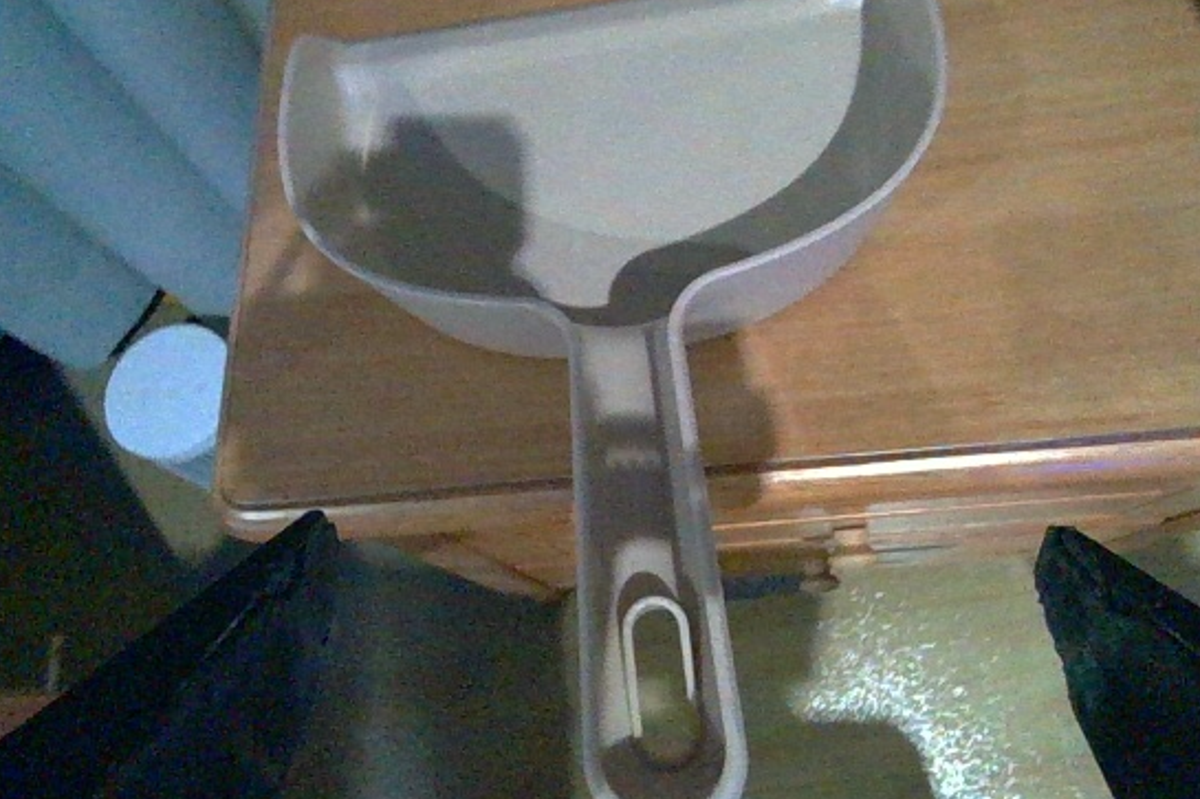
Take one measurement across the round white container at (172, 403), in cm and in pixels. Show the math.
Actual size ≈ 11.4 cm
Edge pixels: (154, 463), (171, 323)
Size in the image = √((171 − 154)² + (463 − 323)²) = 141 px
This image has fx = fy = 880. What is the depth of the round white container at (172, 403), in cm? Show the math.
Depth = focal length × actual size / size in the image = 880 × 11.4 / 141 = 71.1 cm
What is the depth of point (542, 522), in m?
0.296
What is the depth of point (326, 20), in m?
0.377
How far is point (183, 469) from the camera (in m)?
0.690
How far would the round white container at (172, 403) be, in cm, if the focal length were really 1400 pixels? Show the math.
Depth = focal length × actual size / size in the image = 1400 × 11.4 / 141 = 113.2 cm
